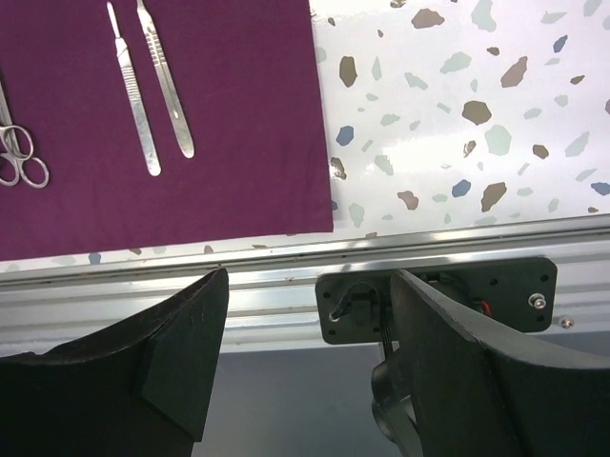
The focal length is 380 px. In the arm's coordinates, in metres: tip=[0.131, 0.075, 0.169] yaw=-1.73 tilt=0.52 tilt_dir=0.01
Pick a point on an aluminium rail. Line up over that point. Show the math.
Aluminium rail: at (286, 261)
Going straight down, the gripper lands at: (331, 187)
Offset right in the picture: about -0.039 m
Offset up in the picture: about -0.070 m
Picture right, in the arm's axes = (cos(yaw), sin(yaw)) = (cos(-1.73), sin(-1.73)) = (-0.159, -0.987)
Picture up, in the arm's axes = (-sin(yaw), cos(yaw)) = (0.987, -0.159)
Move = offset right * picture right + offset up * picture up = -0.039 * (-0.159, -0.987) + (-0.070) * (0.987, -0.159) = (-0.063, 0.050) m
Goal = tip + move = (0.131, 0.075) + (-0.063, 0.050) = (0.068, 0.125) m
Length of the move = sqrt((-0.063)^2 + 0.050^2) = 0.080 m
Already lined up (within 0.02 m)? 0.080 >= 0.02, so no
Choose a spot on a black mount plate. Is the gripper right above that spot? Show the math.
Black mount plate: at (520, 280)
Going straight down, the gripper lands at: (331, 187)
Offset right in the picture: about 0.160 m
Offset up in the picture: about -0.079 m
Picture right, in the arm's axes = (cos(yaw), sin(yaw)) = (cos(-1.73), sin(-1.73)) = (-0.159, -0.987)
Picture up, in the arm's axes = (-sin(yaw), cos(yaw)) = (0.987, -0.159)
Move = offset right * picture right + offset up * picture up = 0.160 * (-0.159, -0.987) + (-0.079) * (0.987, -0.159) = (-0.103, -0.145) m
Goal = tip + move = (0.131, 0.075) + (-0.103, -0.145) = (0.028, -0.070) m
Length of the move = sqrt((-0.103)^2 + (-0.145)^2) = 0.178 m
Lined up (within 0.02 m)? 0.178 >= 0.02, so no
